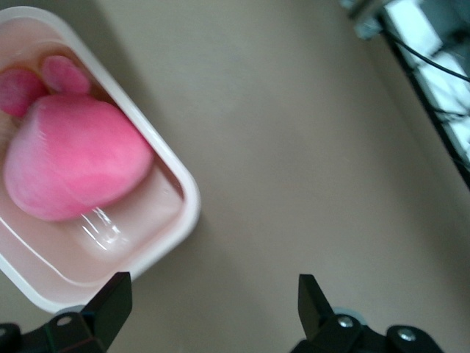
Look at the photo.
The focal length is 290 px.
(1) What distance is the toy from the robot's fingertips, in m? No need to be exact. Tell me briefly.
Solution: The fingertips are 0.25 m from the toy.
